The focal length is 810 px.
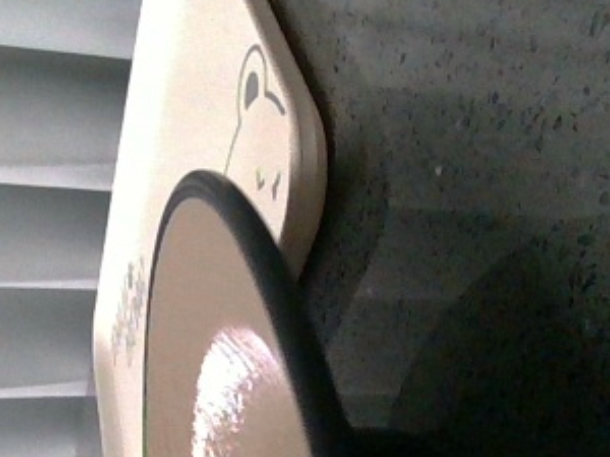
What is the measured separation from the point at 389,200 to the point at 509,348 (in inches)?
2.49

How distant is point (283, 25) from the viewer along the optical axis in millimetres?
295

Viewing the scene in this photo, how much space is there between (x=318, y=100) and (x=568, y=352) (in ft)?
0.449

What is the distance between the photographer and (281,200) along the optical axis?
0.258 m

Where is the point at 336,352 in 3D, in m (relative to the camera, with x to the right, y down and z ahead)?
(0.009, 0.037, 0.239)

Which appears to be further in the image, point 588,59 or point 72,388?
point 72,388

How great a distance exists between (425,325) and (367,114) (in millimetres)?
66

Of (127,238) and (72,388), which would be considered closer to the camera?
(127,238)

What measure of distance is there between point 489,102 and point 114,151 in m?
0.445

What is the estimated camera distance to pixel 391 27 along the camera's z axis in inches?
8.70

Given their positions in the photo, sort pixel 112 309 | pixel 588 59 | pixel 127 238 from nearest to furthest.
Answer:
1. pixel 588 59
2. pixel 127 238
3. pixel 112 309

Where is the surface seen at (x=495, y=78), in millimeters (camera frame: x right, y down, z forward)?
(39, -30, 176)

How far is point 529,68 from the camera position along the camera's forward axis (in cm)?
16.5

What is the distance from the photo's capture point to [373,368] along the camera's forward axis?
0.219m

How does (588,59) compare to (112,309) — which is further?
(112,309)

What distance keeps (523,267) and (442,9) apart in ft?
0.226

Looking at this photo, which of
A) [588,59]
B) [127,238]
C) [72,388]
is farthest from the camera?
[72,388]

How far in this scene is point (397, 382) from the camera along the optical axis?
206 mm

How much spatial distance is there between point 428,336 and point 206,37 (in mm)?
215

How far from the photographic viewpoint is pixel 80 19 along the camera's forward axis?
1.685 feet

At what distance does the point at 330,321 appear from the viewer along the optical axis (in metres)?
0.245

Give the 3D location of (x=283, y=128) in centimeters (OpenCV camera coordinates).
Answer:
(-0.7, -3.1, 26.9)

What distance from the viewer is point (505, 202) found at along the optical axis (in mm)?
170
